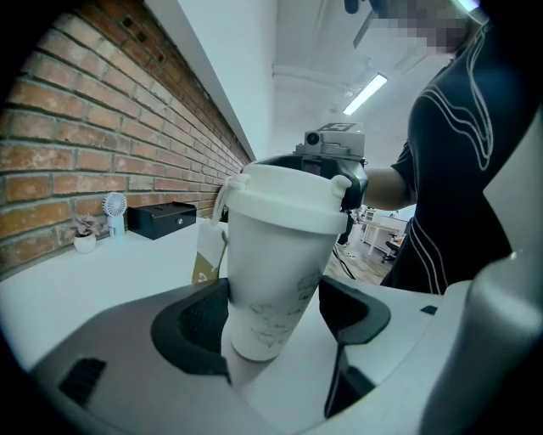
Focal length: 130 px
> What's the z-distance of the spot at [276, 255] from the camera (centimeters)?
5.7 centimeters
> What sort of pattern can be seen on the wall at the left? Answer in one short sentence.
The wall has rows of reddish-brown bricks with pale mortar lines between them.
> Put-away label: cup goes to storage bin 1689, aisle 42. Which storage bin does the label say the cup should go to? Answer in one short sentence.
The cup should go to storage bin 1689.
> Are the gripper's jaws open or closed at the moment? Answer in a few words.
Partly open, around a cup.
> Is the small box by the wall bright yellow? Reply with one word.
No
